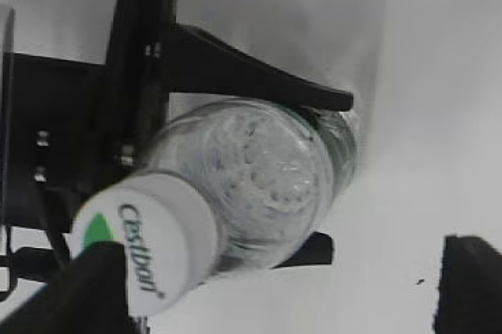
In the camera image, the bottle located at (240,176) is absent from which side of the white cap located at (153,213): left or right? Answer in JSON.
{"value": "left"}

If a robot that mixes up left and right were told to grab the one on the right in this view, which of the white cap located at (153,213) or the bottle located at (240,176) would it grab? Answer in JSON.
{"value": "the white cap"}

